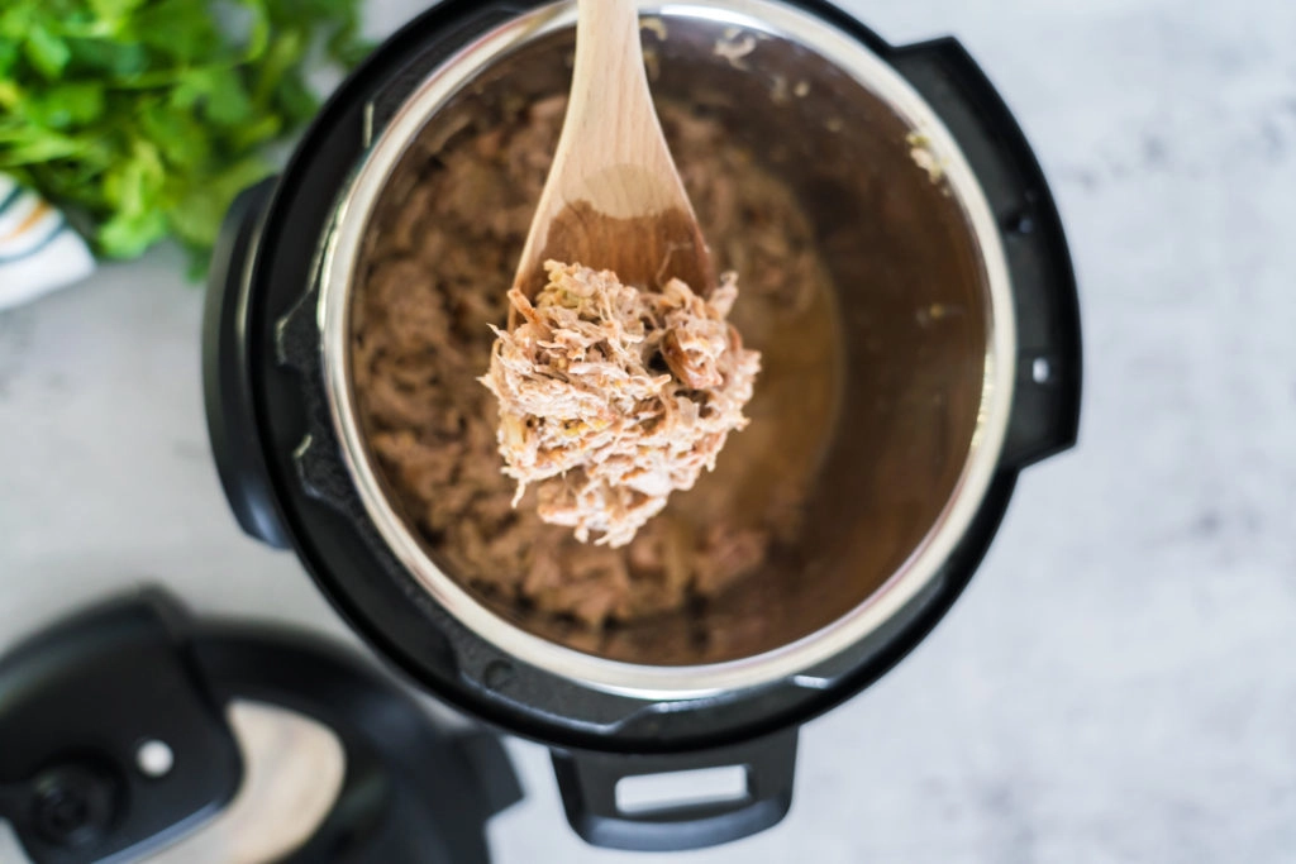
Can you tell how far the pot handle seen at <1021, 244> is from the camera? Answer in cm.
About 49.4 centimeters from the camera.
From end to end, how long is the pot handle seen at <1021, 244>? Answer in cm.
My estimate is 14.0 centimeters.
